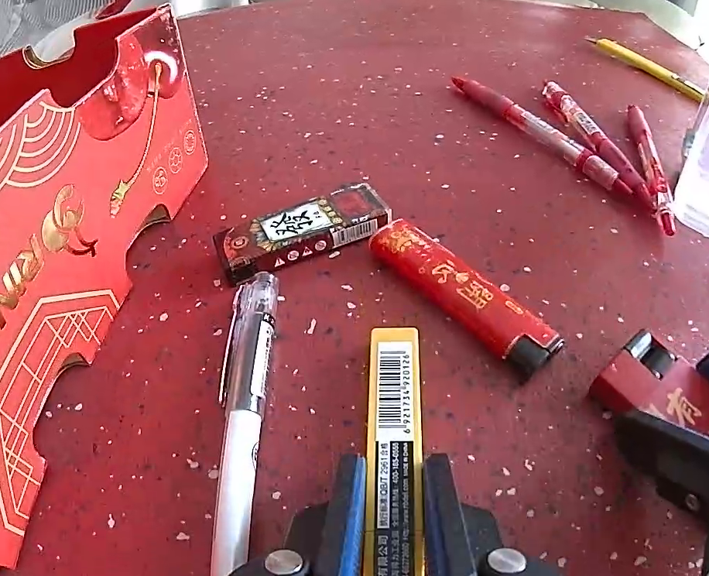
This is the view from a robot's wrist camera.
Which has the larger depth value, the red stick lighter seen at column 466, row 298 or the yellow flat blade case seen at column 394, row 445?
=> Looks like the red stick lighter.
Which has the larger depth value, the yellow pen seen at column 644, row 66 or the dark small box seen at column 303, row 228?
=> Looks like the yellow pen.
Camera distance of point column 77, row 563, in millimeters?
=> Roughly 108 mm.
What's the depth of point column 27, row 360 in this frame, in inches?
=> 4.7 in, roughly.
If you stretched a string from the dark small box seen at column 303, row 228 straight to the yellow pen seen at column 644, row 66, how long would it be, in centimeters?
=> 35.2 cm or so.
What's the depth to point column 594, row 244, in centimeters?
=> It's about 18.1 cm away.
